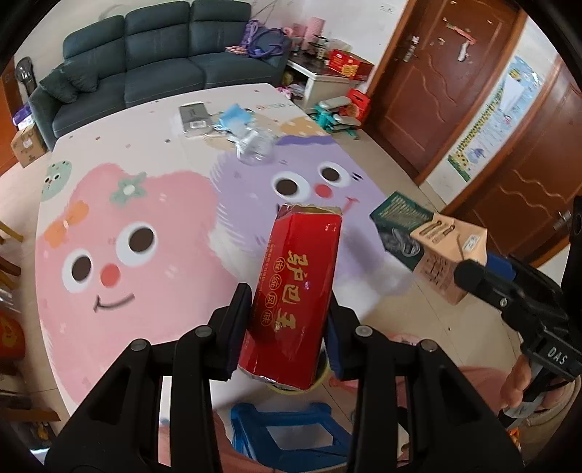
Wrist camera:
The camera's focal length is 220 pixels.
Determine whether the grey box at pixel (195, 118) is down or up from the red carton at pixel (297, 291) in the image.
Up
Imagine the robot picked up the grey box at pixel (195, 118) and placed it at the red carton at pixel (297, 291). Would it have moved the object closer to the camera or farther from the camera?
Closer
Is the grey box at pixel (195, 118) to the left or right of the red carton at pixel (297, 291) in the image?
Left
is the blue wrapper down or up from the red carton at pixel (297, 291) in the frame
Up
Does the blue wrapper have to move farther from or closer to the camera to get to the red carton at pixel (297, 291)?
Closer
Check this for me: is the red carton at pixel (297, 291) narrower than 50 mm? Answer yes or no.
Yes
